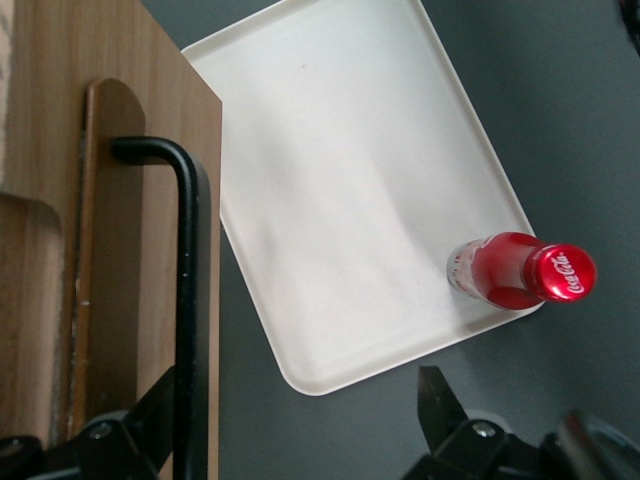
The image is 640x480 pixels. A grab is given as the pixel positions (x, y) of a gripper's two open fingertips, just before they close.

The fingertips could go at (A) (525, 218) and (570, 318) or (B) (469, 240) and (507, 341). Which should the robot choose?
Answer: A

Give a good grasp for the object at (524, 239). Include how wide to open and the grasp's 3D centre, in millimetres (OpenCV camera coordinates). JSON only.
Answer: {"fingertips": [[508, 213], [561, 334]], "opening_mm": 74, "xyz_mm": [119, 18, 217]}

